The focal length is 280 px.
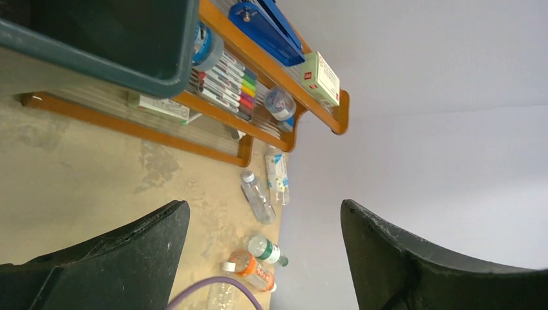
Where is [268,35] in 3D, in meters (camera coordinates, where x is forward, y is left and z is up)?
(0.362, 0.012, 0.159)

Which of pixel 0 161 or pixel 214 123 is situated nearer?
pixel 0 161

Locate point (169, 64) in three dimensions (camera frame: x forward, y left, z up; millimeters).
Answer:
(194, 76, 66)

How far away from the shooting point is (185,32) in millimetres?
196

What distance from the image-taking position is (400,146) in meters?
0.900

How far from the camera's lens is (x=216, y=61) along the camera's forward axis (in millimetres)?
413

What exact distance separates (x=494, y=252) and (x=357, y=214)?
2.741 feet

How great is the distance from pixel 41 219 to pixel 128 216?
0.435 feet

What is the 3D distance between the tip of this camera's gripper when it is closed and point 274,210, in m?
0.832

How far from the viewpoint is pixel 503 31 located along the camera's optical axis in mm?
490

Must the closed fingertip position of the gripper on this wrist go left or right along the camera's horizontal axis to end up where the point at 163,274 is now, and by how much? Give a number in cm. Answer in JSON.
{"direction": "left", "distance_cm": 4.0}

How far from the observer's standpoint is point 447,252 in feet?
0.263

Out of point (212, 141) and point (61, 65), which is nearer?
point (61, 65)

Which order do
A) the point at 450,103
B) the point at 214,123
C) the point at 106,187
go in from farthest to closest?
the point at 450,103, the point at 214,123, the point at 106,187

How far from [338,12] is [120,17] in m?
0.376

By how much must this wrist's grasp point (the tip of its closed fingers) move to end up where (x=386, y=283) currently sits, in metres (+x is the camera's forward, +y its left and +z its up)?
(-0.062, -0.041, -0.016)

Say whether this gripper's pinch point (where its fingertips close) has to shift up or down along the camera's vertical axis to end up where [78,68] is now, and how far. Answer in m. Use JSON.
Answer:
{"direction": "up", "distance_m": 0.069}

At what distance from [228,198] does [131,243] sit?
2.220 ft

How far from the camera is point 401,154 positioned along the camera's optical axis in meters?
0.892

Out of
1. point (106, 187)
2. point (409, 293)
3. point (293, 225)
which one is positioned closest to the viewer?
point (409, 293)

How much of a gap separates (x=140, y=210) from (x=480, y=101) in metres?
0.893

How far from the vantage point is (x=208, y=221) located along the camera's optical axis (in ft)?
2.264

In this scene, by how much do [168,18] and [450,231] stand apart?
0.864 metres

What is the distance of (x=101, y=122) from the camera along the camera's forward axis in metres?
0.455

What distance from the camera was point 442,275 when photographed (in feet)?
0.189

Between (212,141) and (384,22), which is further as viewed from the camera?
(212,141)

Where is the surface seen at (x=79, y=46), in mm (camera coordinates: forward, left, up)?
(263, 190, 106)
